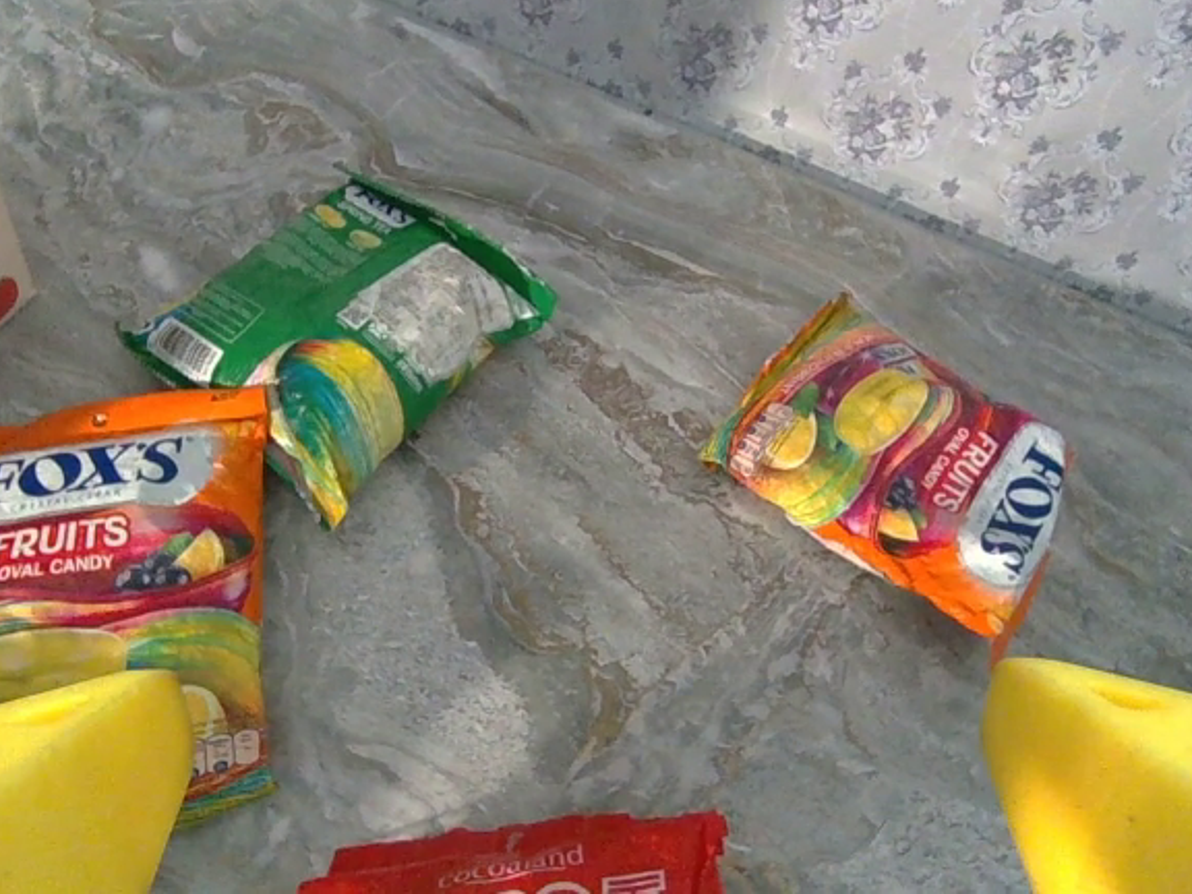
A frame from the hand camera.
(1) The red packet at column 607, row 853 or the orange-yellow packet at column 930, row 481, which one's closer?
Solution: the red packet
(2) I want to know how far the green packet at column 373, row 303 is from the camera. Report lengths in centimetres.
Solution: about 34.6 cm
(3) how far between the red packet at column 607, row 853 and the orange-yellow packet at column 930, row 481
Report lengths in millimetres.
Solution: about 213 mm
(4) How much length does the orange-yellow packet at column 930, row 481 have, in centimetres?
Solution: about 14.4 cm
